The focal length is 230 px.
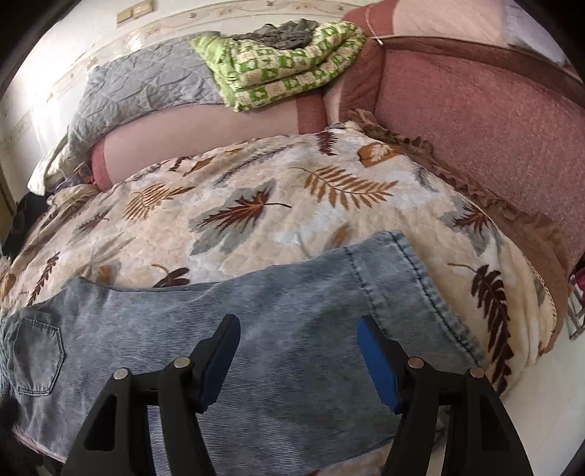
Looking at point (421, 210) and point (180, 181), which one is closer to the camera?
point (421, 210)

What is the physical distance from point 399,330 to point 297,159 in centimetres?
35.5

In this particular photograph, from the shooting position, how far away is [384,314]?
0.164m

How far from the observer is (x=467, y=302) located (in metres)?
0.172

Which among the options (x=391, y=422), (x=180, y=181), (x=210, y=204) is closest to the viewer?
(x=391, y=422)

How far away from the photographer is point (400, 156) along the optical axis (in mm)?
415

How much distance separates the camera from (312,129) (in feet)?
1.974

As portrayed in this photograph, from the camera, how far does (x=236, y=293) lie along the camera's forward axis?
19.1 cm

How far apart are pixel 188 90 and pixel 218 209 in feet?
1.426

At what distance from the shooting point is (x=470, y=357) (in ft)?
0.356

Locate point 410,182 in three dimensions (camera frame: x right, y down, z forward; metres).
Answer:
(0.203, -0.134, 0.346)

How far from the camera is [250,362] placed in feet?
0.481

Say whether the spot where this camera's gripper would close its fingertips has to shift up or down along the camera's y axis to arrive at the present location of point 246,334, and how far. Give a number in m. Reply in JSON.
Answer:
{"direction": "down", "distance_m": 0.023}

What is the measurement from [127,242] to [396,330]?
1.230 ft

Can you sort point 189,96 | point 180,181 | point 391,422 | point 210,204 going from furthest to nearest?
point 189,96
point 180,181
point 210,204
point 391,422

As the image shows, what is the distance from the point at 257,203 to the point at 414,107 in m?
0.498

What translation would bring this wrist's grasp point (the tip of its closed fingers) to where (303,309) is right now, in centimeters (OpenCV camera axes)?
(0.5, 0.4, 4.4)

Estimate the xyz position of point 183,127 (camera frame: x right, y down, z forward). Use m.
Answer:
(-0.318, -0.369, 0.496)

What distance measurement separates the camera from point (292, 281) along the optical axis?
0.194 meters

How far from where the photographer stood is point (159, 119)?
1.533 feet

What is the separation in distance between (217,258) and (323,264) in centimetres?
12.2

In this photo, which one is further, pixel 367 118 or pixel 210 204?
pixel 367 118

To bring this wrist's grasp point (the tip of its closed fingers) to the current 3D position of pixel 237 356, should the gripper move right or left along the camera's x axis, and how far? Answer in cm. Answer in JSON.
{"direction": "left", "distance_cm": 4.5}

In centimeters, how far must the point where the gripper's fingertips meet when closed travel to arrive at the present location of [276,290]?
6.5

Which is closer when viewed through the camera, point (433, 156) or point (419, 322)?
point (419, 322)

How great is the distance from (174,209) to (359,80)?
0.637m

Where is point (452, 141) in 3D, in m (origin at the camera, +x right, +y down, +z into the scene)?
(0.342, -0.255, 0.354)
